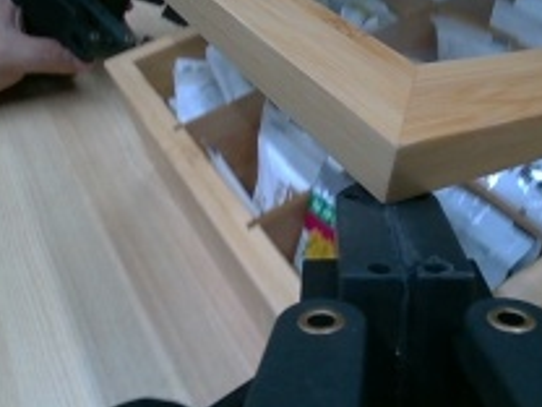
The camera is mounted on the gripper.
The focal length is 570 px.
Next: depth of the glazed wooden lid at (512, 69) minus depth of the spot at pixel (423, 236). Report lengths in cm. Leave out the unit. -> 3.2
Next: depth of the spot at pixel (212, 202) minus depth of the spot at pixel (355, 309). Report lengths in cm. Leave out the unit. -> 13.4
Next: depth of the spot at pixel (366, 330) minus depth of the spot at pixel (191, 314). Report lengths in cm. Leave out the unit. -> -19.7
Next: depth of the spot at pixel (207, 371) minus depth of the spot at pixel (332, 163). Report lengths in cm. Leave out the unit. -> 3.8
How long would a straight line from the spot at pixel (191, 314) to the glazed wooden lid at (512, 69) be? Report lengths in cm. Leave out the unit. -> 18.9
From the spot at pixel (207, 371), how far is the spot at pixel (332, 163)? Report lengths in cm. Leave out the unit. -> 10.5
